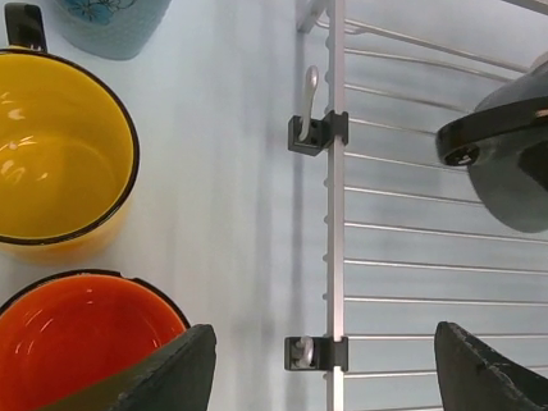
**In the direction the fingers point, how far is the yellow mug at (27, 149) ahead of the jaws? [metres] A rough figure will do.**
0.15 metres.

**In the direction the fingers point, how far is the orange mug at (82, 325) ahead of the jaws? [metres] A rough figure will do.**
0.08 metres.

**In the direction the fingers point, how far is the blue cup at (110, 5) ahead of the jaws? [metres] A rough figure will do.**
0.18 metres.

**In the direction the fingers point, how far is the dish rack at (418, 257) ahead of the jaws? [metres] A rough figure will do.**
0.17 metres.

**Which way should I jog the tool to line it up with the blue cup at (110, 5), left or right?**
Left.

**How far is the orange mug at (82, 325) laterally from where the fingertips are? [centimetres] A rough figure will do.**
Left by 14 centimetres.

